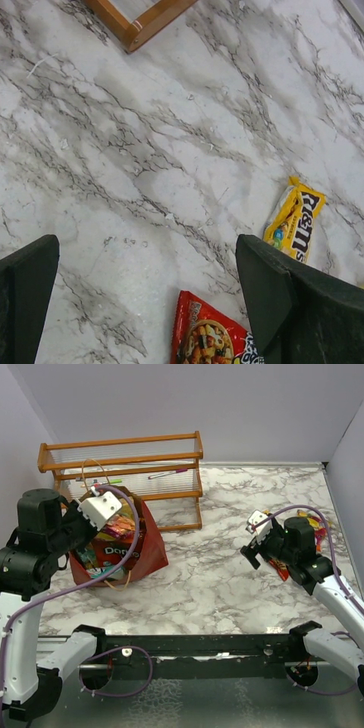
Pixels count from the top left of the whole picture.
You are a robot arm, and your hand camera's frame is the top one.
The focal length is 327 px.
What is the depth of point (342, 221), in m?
0.389
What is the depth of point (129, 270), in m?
0.305
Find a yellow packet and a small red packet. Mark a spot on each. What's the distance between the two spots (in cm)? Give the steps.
Yellow packet: pixel (294, 223), depth: about 33.8 cm
Small red packet: pixel (214, 356), depth: about 26.8 cm
Offset in the image plane: about 14.0 cm
Depth offset = 33.8 - 26.8 = 7.0 cm
Straight-line distance = sqrt(offset in the image plane^2 + depth offset^2) = sqrt(14.0^2 + 7.0^2) = 15.7 cm
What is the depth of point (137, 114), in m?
0.332
